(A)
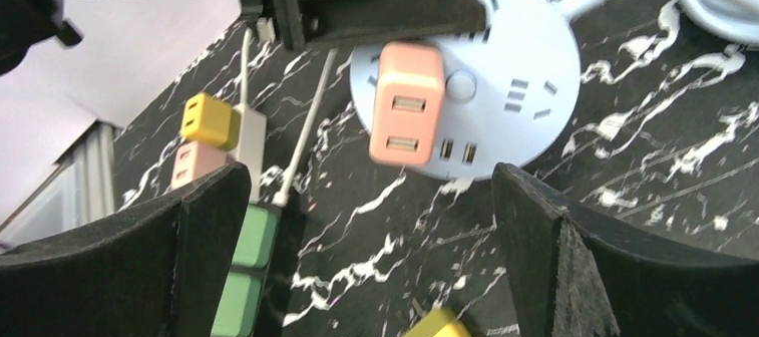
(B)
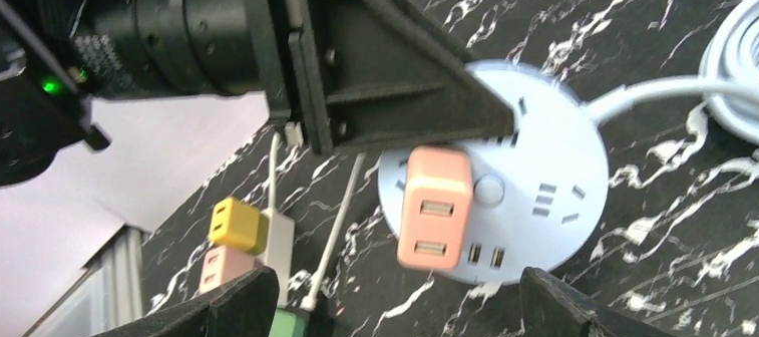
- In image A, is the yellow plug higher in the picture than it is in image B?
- Yes
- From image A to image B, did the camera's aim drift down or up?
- Up
